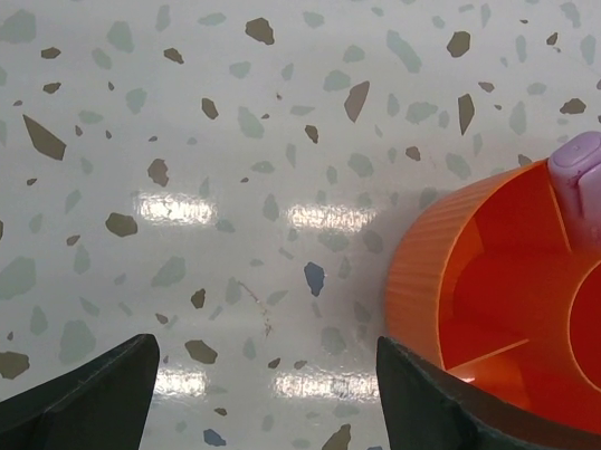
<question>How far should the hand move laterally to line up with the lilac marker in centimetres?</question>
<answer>right 12.5 cm</answer>
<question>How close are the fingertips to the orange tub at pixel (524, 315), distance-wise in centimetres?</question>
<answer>around 12.5 cm</answer>
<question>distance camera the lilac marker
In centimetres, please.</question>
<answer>around 17.2 cm</answer>
